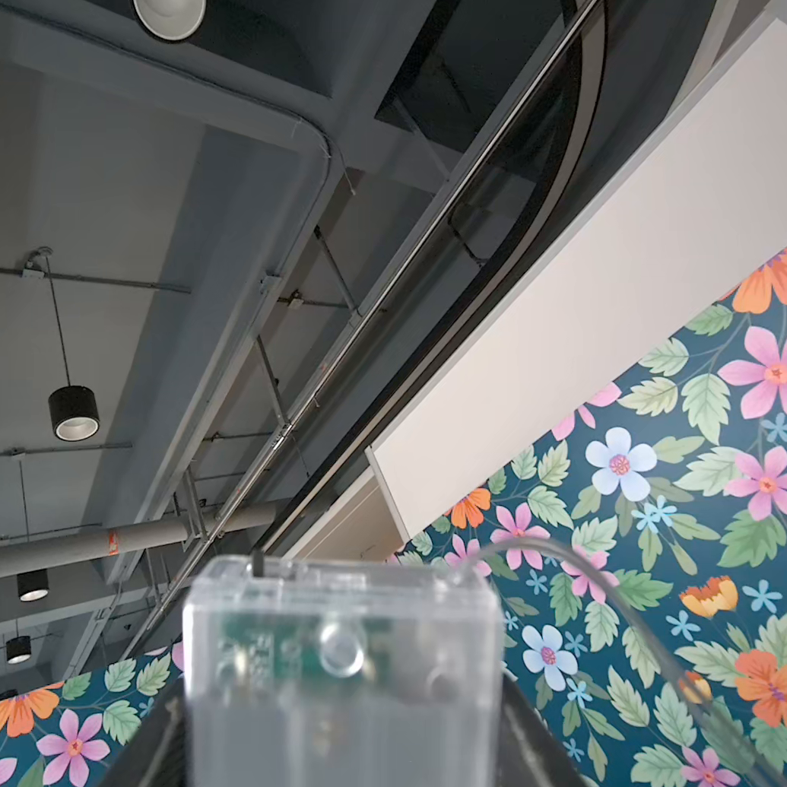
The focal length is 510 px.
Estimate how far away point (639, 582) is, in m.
0.66
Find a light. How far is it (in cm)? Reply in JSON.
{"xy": [181, 18], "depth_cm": 103.0}
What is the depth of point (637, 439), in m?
0.65
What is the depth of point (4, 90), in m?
1.69
